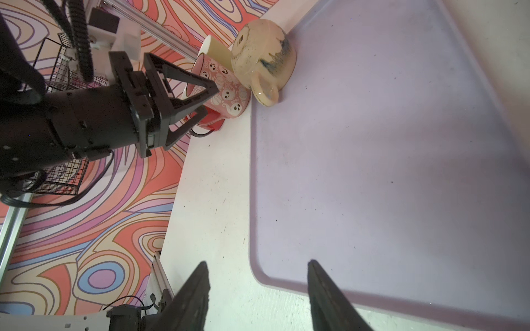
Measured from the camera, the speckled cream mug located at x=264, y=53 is 27.6 centimetres away.
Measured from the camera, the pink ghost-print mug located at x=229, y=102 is 39.5 centimetres away.
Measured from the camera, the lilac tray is 17.0 centimetres away.
